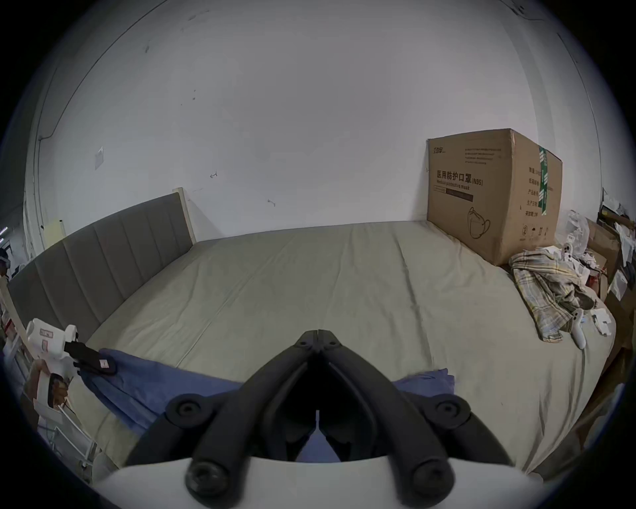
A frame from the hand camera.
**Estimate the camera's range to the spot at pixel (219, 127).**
Roughly 81.0 cm.

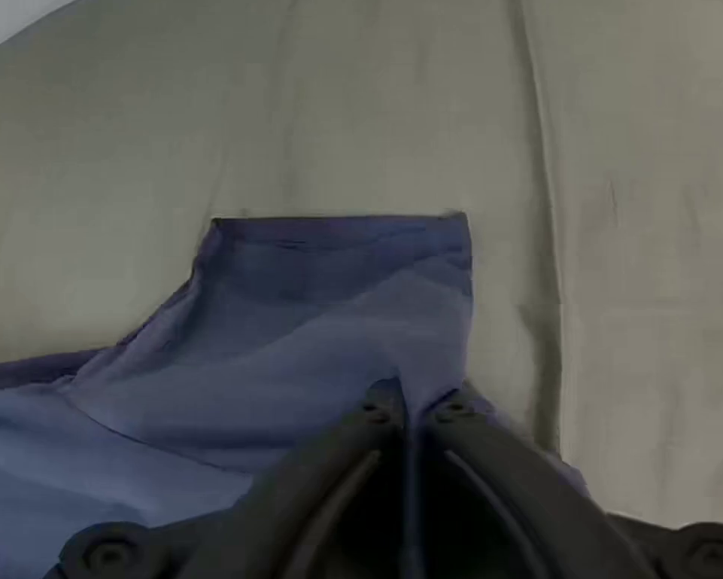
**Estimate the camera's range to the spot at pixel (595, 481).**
Roughly 17.9 cm.

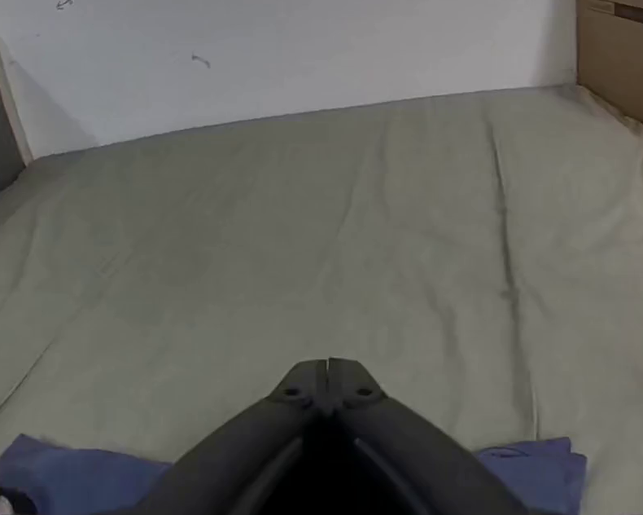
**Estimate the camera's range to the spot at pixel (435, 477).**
Roughly 7.0 cm.

